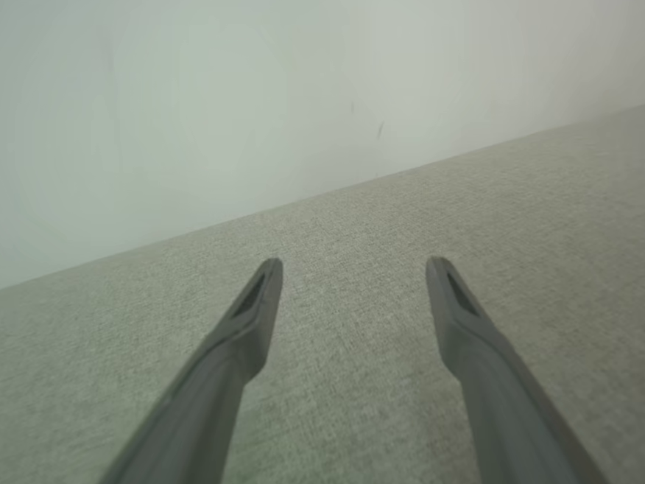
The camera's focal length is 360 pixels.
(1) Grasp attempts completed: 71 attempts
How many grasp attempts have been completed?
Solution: 71 attempts
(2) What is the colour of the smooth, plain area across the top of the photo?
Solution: It is a pale, slightly greenish white.
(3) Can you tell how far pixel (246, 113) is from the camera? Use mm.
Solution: about 429 millimeters
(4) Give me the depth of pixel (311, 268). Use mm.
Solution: about 195 millimeters
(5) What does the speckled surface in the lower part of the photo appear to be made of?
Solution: It appears to be made of a woven or carpet-like fabric.
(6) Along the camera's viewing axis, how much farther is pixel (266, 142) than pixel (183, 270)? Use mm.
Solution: about 224 millimeters
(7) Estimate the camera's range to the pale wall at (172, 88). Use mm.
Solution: about 398 millimeters
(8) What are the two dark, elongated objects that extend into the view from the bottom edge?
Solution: Gripper fingers
